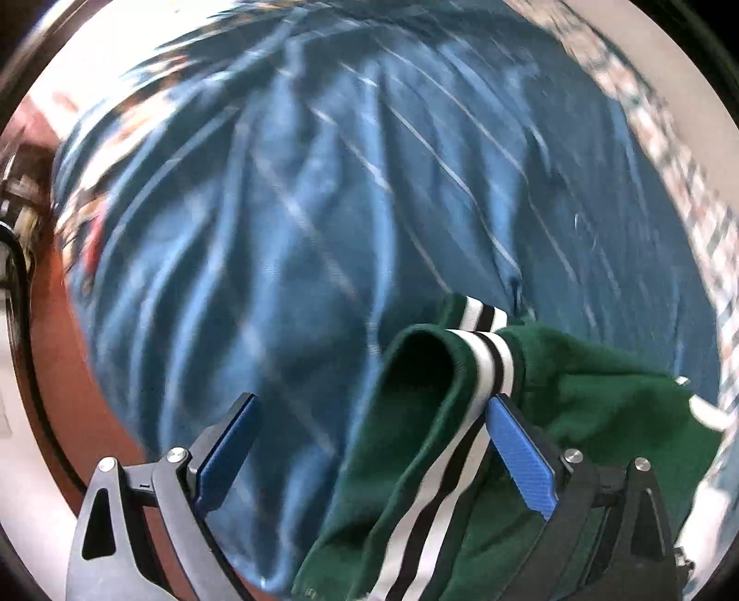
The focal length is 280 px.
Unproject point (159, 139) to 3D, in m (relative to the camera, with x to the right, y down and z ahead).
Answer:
(-0.198, -0.161, 0.171)

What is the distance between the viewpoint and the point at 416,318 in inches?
6.92

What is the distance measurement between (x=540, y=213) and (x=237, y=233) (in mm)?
242

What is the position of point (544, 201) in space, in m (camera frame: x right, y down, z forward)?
(0.156, -0.099, 0.205)

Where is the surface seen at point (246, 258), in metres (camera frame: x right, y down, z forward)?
(-0.081, -0.035, 0.170)

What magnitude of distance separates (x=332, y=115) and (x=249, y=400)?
0.22 metres

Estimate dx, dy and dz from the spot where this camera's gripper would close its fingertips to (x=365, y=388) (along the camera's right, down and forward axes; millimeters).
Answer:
(-3, 12, 36)

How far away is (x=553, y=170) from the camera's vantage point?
0.21m

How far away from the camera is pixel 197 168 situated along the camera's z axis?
175 millimetres

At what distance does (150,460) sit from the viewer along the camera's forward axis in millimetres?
137

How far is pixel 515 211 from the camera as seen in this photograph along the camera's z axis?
19.8cm

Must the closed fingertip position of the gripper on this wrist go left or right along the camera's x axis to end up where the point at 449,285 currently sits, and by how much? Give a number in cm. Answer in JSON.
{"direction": "right", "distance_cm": 5.2}

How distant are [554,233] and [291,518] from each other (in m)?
0.30

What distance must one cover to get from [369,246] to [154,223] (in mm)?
173

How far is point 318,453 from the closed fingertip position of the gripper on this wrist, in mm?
66

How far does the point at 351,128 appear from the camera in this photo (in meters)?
0.19

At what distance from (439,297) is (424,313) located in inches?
0.58

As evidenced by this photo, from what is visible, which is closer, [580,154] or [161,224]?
[161,224]

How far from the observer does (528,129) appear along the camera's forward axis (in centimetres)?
21.6

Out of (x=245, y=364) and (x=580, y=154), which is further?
(x=580, y=154)

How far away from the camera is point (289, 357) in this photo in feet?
0.53

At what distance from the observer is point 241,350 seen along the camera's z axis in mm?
160

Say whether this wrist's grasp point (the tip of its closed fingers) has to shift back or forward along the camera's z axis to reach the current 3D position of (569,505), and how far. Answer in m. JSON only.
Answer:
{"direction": "back", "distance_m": 0.089}

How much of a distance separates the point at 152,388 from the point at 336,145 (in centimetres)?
22.5
